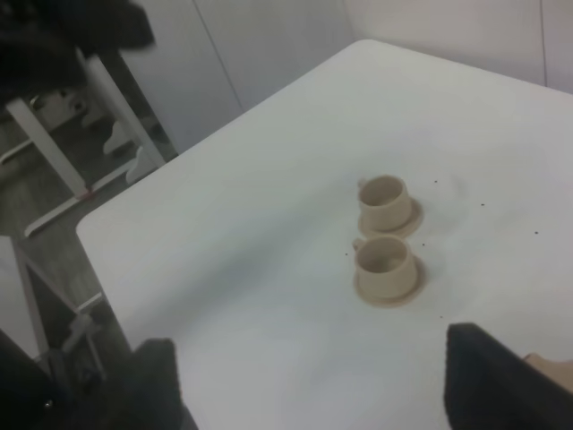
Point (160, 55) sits 51 in from the camera.
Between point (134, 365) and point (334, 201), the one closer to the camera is point (134, 365).
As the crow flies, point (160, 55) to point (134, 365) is 51 in.
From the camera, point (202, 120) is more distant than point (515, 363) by 51 in.
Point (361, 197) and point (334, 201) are 3 in apart.
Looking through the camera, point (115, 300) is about 27 in away.
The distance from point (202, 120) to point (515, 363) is 53 in.
